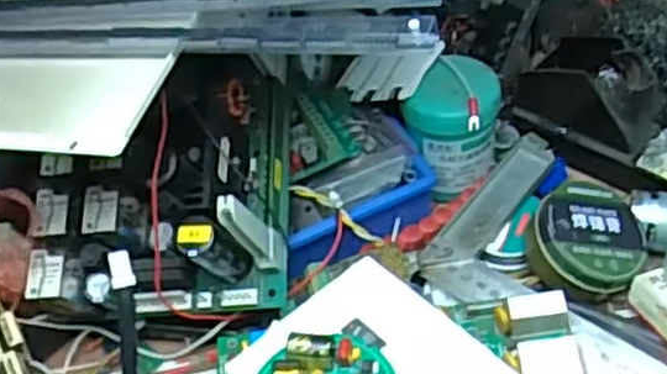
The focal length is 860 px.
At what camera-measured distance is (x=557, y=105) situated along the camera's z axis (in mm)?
566

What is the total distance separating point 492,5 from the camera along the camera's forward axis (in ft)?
1.90

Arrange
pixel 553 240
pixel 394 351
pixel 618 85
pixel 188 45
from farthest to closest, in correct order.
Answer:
pixel 618 85
pixel 553 240
pixel 394 351
pixel 188 45

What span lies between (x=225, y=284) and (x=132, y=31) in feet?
0.48

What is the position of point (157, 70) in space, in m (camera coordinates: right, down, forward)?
(-0.076, -0.050, 0.382)

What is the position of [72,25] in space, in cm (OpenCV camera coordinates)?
(-11.8, -7.3, 40.4)

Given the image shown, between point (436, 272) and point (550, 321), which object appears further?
point (436, 272)

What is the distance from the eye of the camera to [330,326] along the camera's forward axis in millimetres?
433

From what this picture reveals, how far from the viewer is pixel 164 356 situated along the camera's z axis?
1.637 ft

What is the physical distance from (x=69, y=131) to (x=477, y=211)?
24.4 cm

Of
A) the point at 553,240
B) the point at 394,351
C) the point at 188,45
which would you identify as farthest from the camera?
the point at 553,240

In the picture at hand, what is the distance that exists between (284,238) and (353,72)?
0.496ft

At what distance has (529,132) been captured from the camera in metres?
0.58

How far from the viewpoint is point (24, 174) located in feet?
1.54

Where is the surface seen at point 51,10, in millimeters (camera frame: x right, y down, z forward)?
(-131, -82, 417)

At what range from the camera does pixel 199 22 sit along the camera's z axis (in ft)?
1.29

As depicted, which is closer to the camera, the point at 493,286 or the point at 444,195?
the point at 493,286

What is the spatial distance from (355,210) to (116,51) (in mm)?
169

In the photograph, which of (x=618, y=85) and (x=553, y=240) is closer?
(x=553, y=240)

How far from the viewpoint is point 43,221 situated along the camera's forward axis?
45.6cm

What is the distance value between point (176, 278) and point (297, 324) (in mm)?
74

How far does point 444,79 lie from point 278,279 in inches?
6.54

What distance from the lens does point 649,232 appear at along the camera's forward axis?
49.9 cm
